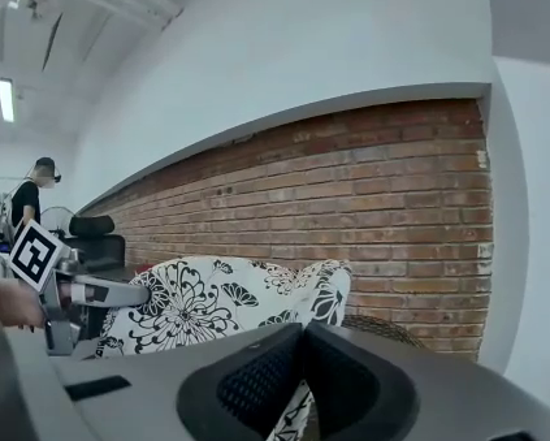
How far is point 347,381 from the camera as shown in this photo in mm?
66

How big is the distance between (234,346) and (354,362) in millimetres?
52

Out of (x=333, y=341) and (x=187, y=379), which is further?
(x=333, y=341)

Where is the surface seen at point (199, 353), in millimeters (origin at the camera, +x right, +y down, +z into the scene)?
(-33, 54, 72)

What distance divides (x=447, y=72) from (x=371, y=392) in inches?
22.32

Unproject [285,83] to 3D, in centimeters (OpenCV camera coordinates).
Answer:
(1.7, -37.7, 48.5)

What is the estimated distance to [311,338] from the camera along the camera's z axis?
9.6cm

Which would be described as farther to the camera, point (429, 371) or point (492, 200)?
point (492, 200)

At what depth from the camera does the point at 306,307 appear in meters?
0.118

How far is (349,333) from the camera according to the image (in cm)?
9.0

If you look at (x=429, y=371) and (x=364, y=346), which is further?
(x=364, y=346)

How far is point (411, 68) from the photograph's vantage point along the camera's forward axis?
0.315m

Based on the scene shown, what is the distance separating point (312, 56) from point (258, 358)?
2.037ft

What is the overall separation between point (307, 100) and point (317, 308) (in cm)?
49.8

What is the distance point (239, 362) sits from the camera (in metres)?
0.065

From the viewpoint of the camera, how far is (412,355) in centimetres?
5.8

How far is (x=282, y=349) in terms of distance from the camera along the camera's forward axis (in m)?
0.087

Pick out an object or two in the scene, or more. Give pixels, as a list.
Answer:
- cushion (207,302)
